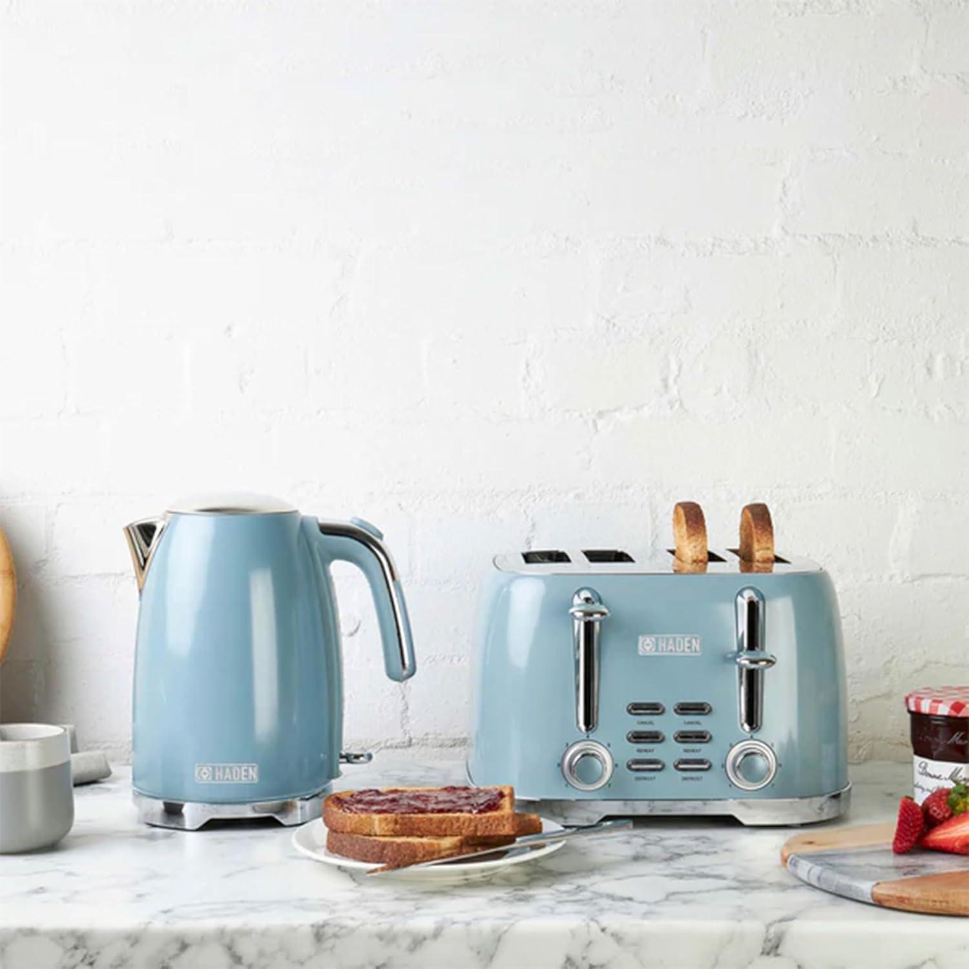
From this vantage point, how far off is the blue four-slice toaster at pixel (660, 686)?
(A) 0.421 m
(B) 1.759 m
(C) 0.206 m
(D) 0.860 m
(B) 1.759 m

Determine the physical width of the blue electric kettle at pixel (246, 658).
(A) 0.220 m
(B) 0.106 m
(A) 0.220 m

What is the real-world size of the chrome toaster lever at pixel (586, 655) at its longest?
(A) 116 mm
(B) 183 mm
(A) 116 mm

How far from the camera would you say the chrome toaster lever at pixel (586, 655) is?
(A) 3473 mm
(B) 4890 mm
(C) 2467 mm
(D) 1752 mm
(D) 1752 mm

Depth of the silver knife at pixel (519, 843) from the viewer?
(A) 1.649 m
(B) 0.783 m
(A) 1.649 m

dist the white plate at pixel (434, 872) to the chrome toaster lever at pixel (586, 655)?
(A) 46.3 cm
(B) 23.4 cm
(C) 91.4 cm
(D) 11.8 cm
(B) 23.4 cm

